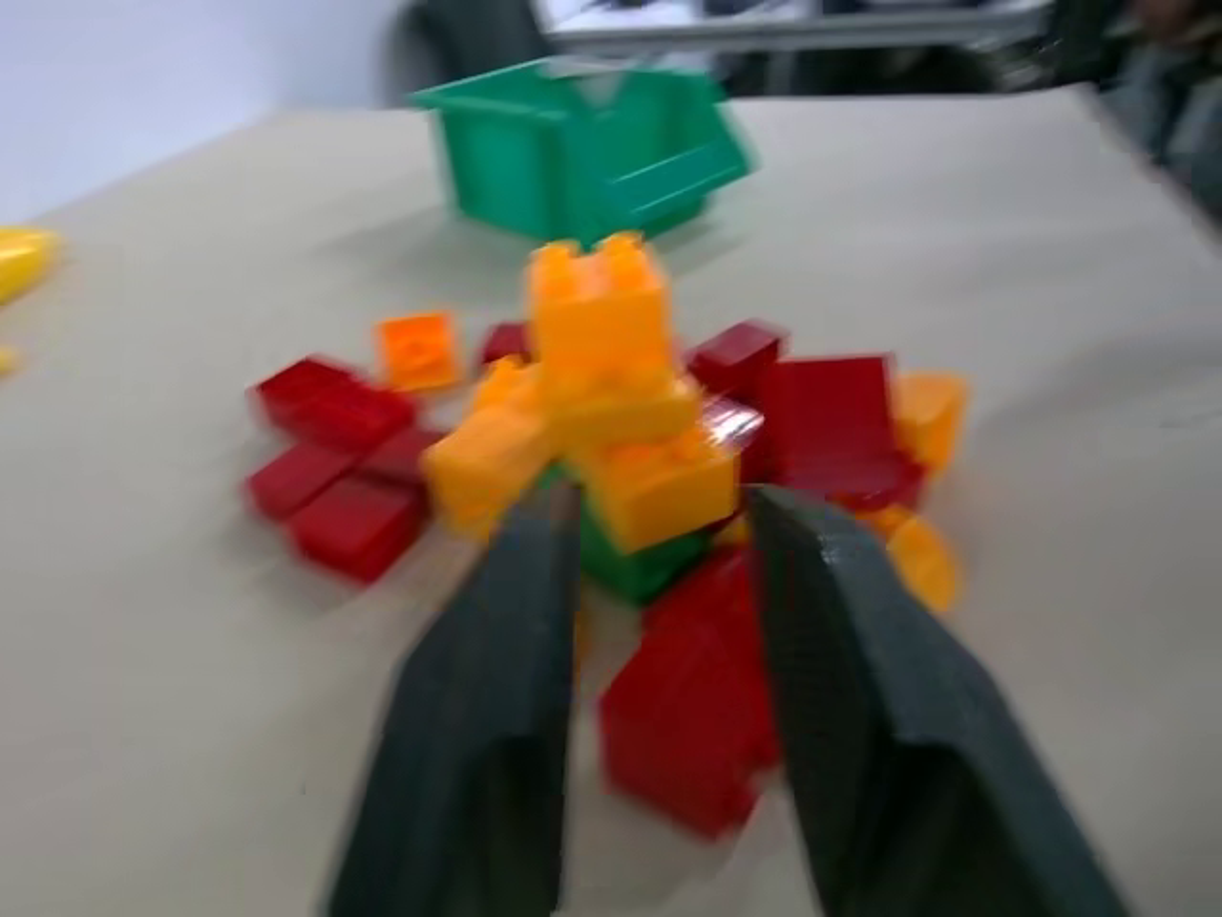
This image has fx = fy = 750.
[INFO] gripper opening for the yellow brick at (655, 491): 2.4 cm
[INFO] longest extent of the yellow brick at (655, 491): 3.7 cm
